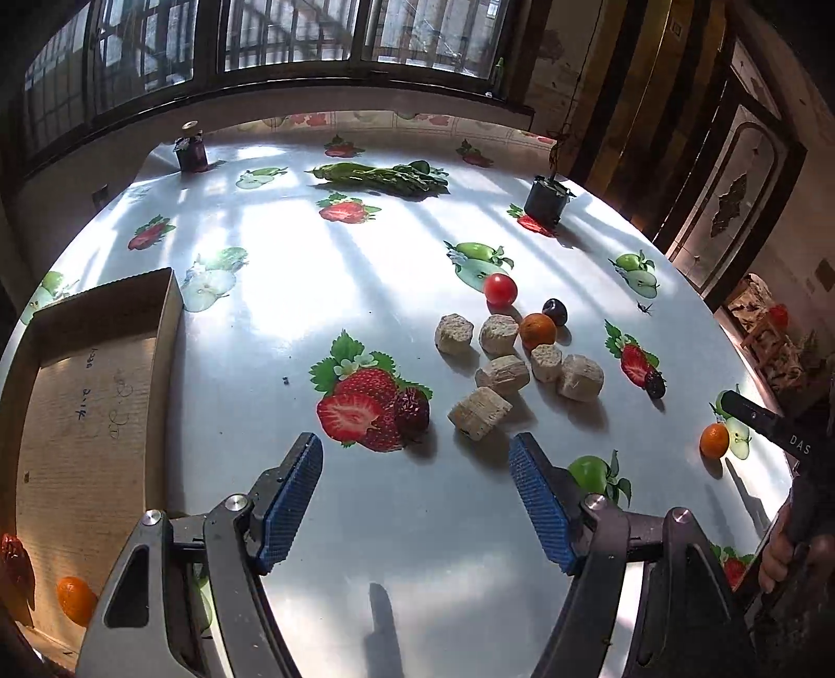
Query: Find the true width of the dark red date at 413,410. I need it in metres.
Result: 0.02 m.
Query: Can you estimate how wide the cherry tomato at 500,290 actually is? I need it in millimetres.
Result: 29 mm.
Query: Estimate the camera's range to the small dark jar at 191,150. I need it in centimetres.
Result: 37 cm.
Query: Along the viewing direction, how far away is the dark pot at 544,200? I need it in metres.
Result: 0.38 m.
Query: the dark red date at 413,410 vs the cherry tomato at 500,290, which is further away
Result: The cherry tomato.
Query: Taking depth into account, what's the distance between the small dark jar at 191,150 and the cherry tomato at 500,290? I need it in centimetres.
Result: 56 cm.
